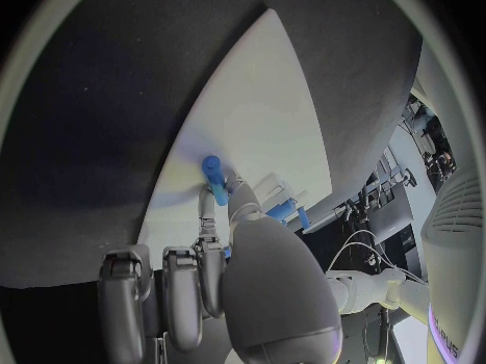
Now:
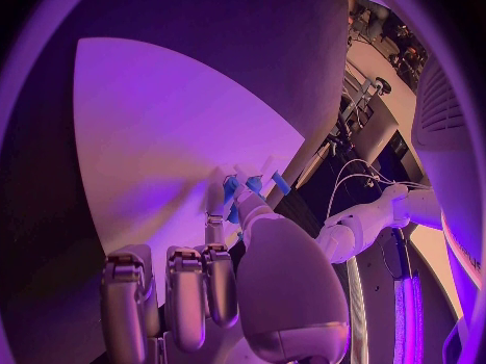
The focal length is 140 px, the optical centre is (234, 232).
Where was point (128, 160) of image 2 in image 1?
[233, 118]
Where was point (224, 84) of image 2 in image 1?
[311, 117]
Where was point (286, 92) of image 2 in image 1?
[339, 147]
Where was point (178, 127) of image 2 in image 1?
[273, 124]
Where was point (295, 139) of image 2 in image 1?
[326, 188]
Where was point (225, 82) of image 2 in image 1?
[312, 116]
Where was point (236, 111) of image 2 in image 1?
[306, 141]
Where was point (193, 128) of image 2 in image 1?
[279, 132]
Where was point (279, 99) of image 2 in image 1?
[333, 149]
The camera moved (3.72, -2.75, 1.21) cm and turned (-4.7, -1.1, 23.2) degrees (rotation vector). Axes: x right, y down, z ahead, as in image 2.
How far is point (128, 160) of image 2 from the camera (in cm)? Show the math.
Match in image 1: (233, 118)
Lens distortion: too large to triangulate
Estimated depth ≈ 6.3 cm
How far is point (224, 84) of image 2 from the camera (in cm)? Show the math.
Match in image 1: (311, 117)
Lens distortion: too large to triangulate
Estimated depth ≈ 7.5 cm
